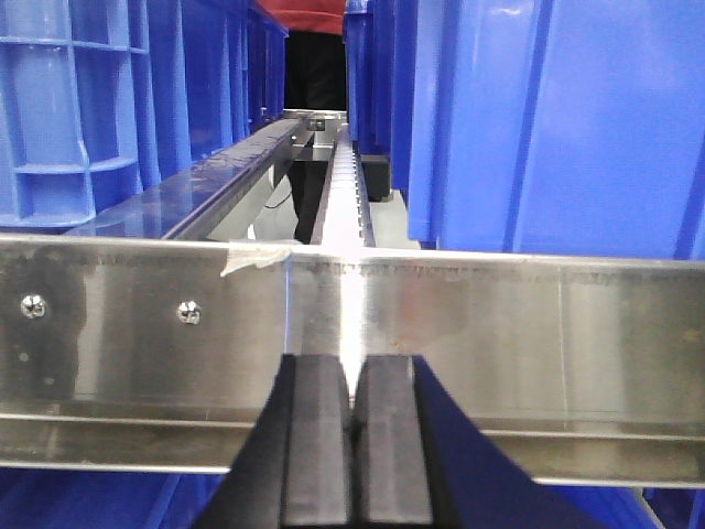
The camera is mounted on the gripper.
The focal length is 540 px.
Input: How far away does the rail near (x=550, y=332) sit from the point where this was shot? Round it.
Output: 22 centimetres
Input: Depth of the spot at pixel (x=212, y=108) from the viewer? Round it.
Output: 49 centimetres
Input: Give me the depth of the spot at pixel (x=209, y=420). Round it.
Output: 22 centimetres
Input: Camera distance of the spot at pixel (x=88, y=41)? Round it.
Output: 25 centimetres
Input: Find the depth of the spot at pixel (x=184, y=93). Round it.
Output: 38 centimetres
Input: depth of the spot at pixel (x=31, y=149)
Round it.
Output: 24 centimetres
